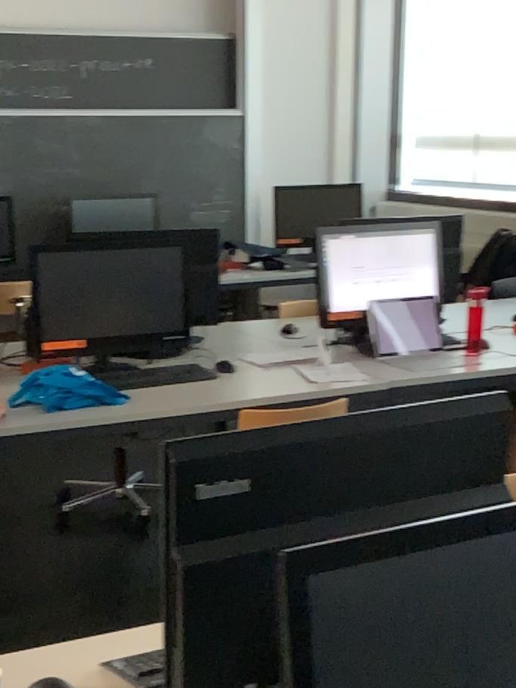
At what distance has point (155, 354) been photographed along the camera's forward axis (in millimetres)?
4403

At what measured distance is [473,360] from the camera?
451cm

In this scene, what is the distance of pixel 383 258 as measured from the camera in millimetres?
4824

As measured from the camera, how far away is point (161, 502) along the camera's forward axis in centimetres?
155

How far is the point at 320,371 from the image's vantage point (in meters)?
4.34

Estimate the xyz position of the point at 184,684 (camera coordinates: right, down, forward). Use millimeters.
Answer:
(-100, 463, 1612)

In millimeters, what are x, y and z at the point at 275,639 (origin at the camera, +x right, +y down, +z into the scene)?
(18, 290, 1173)

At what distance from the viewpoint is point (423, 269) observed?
4.92 metres

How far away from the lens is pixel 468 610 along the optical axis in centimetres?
128

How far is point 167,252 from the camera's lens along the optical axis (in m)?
4.75

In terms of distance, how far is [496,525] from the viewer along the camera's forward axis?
1291 mm

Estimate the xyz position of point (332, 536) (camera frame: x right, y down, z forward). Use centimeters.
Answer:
(8, 20, 127)
